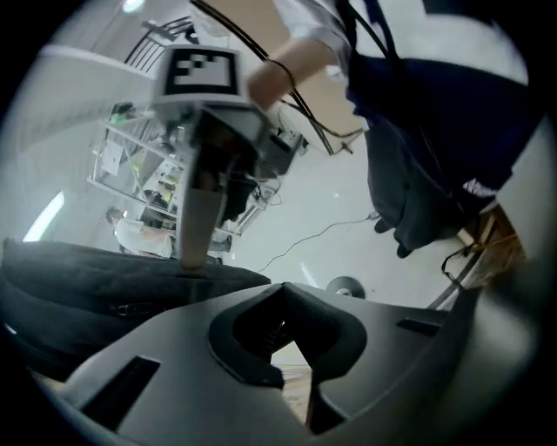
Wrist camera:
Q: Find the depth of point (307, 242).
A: The depth is 117.4 centimeters.
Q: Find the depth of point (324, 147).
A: The depth is 125.1 centimeters.
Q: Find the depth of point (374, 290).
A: The depth is 72.7 centimeters.
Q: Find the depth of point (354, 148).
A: The depth is 114.9 centimeters.
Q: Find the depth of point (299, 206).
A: The depth is 135.3 centimeters.
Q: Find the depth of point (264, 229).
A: The depth is 158.1 centimeters.
